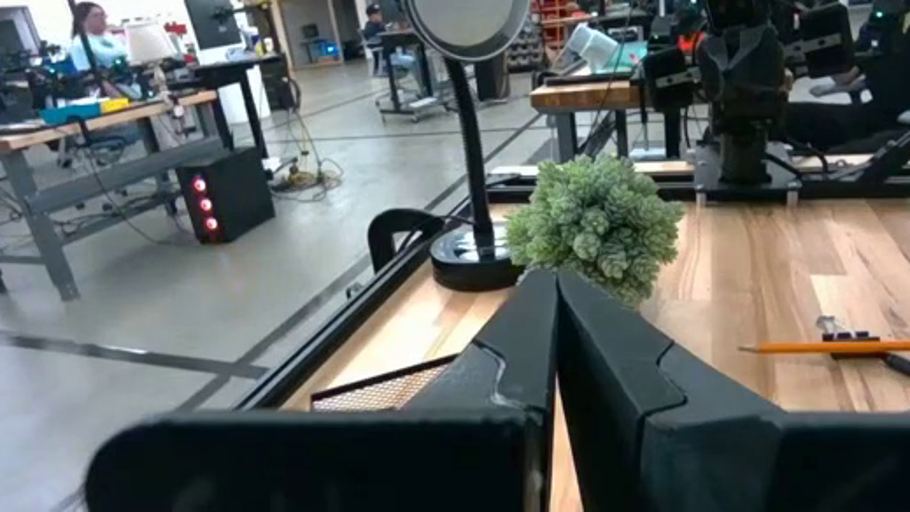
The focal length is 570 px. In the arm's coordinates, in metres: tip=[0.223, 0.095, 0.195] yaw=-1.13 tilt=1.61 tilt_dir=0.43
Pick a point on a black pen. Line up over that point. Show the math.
Black pen: pixel (900, 363)
Going straight down, the gripper lands: below the image
Offset right in the image ~ 0.230 m
Offset up in the image ~ 0.237 m
Image right, in the arm's axes = (cos(yaw), sin(yaw)) = (cos(-1.13), sin(-1.13)) = (0.427, -0.904)
Image up, in the arm's axes = (-sin(yaw), cos(yaw)) = (0.904, 0.427)
Move = offset right * image right + offset up * image up = 0.230 * (0.427, -0.904) + 0.237 * (0.904, 0.427) = (0.312, -0.107) m
New position = tip + move = (0.223, 0.095) + (0.312, -0.107) = (0.535, -0.012) m
Distance to move = sqrt(0.312**2 + (-0.107)**2) = 0.330 m
Lined up to begin with (within 0.02 m)? 0.330 >= 0.02, so no
